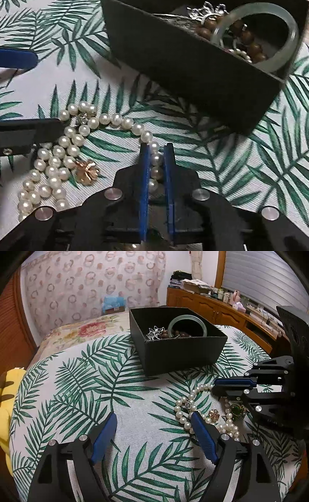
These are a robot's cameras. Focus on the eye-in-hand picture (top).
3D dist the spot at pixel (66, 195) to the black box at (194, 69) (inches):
4.2
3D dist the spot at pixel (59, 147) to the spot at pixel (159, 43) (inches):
3.6
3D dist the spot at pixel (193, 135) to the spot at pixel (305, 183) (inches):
3.4
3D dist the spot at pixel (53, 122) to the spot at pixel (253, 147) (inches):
4.9
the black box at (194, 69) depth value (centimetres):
12.4
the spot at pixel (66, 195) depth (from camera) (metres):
0.121
